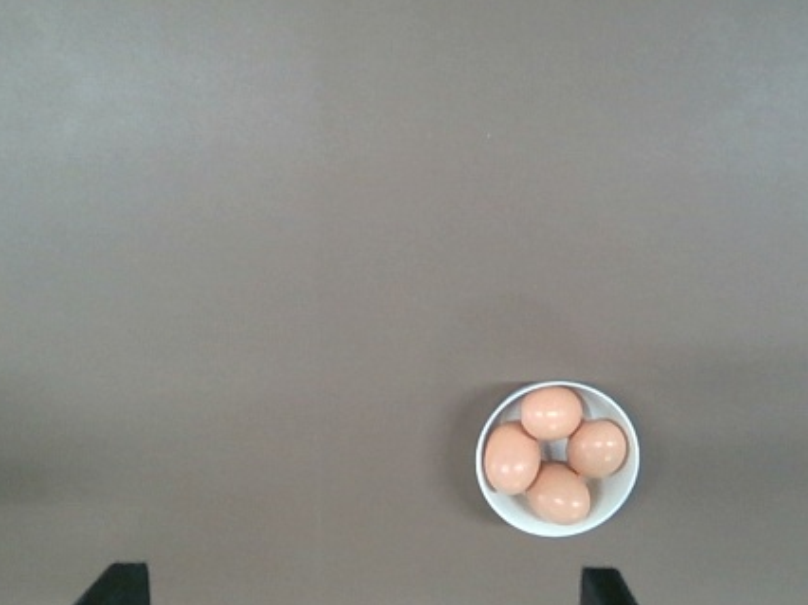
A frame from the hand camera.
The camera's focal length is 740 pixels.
Q1. Suppose the lens faces north horizontally: is the egg at (560,497) more to the east or west of the image centre?
A1. East

Q2. A card covers exactly one half of the image, left or right. Which half must it be if the egg at (560,497) is hidden?
A2. Right

